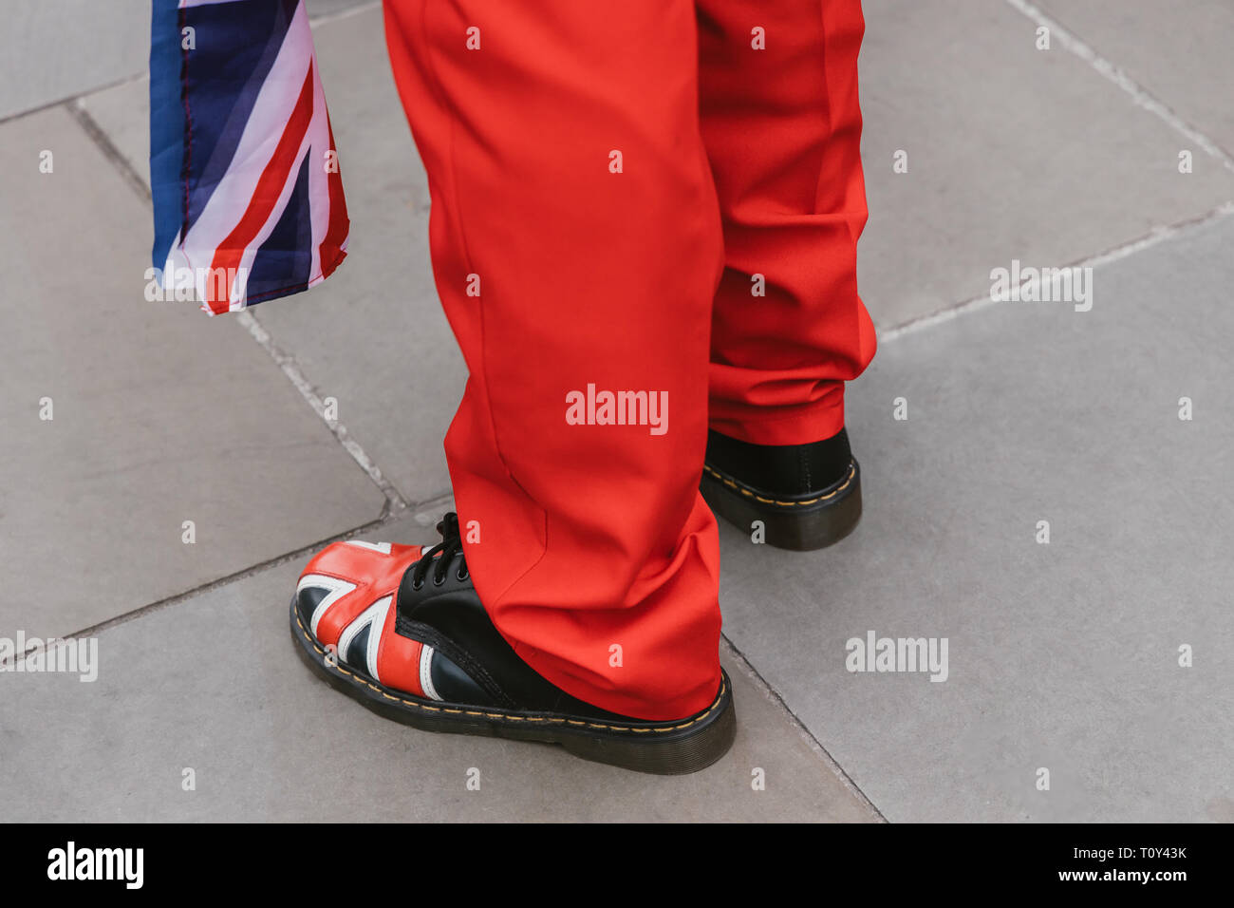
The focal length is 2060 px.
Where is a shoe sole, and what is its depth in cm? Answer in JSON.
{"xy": [543, 727], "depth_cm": 129.4}
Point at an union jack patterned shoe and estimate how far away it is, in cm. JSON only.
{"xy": [465, 661], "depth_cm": 130.2}
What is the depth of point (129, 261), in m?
1.649
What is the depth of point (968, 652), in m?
1.348
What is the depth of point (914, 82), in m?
1.824
